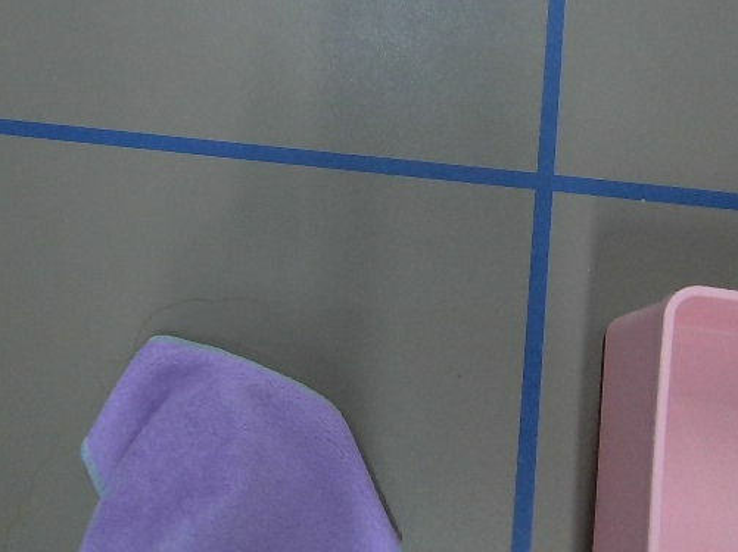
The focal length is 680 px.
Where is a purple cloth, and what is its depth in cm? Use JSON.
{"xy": [214, 455], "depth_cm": 33.9}
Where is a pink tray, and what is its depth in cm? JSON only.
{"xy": [694, 386], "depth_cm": 36.9}
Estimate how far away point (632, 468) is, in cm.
30.6
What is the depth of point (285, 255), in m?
0.403
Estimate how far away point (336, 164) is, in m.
0.412
